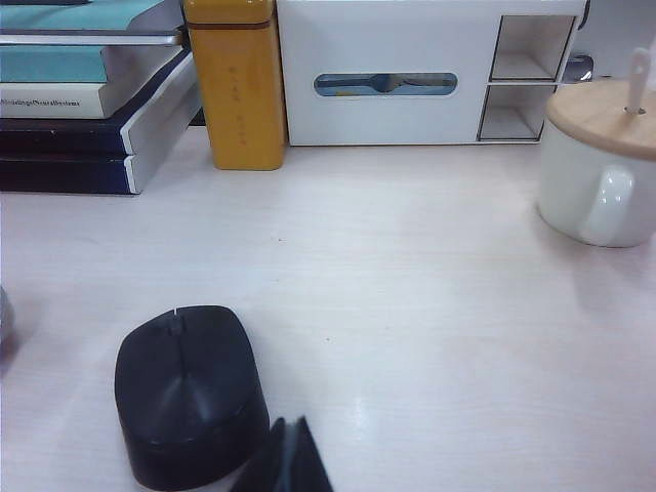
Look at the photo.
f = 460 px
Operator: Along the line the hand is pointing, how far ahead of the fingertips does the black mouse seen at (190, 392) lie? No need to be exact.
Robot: About 7 cm along the axis.
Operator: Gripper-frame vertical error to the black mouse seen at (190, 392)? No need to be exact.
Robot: It's 8 cm down.
